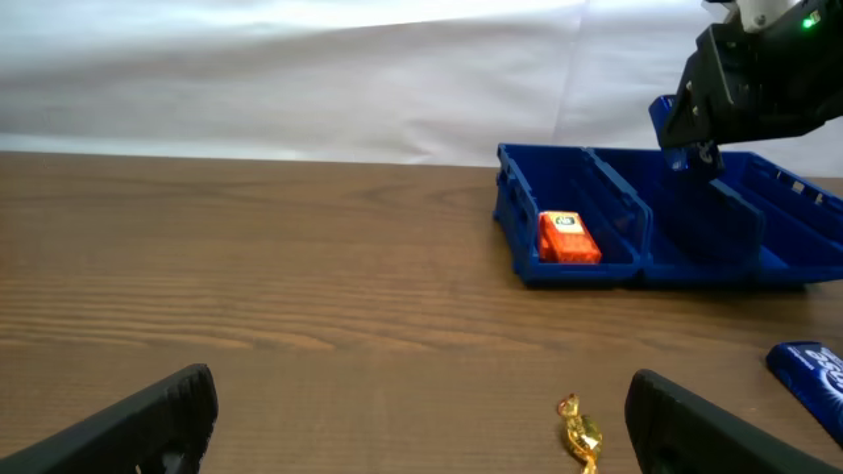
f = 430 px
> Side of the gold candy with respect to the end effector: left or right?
right
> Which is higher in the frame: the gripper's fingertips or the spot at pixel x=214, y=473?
the gripper's fingertips
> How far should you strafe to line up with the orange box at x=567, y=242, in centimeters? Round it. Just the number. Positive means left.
-12
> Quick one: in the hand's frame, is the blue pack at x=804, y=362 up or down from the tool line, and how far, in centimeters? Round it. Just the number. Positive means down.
13
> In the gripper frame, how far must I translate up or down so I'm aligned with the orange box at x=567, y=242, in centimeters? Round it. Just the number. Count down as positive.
10
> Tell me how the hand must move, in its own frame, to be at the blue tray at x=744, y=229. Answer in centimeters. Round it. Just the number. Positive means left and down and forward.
[-27, 8, 28]
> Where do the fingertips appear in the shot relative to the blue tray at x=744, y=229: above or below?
below
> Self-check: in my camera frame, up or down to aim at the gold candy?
down
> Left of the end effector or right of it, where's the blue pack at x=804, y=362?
right
